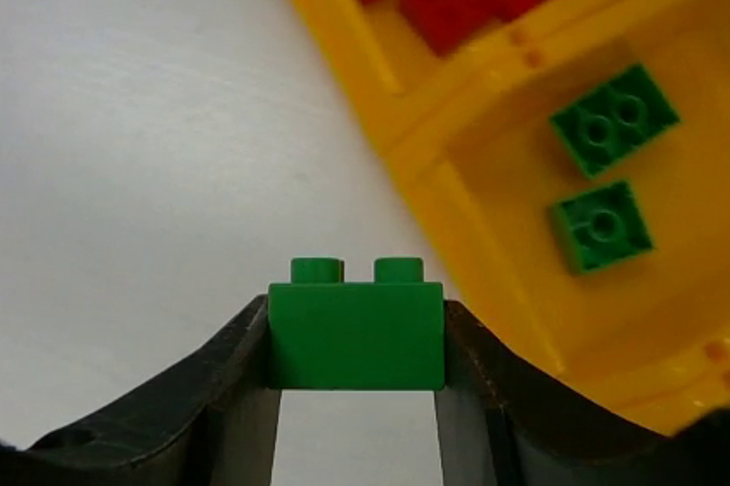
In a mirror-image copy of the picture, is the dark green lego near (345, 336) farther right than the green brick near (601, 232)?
Yes.

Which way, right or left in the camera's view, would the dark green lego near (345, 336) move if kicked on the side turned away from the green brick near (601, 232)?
Right.

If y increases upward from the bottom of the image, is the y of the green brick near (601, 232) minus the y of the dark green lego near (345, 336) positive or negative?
Positive.

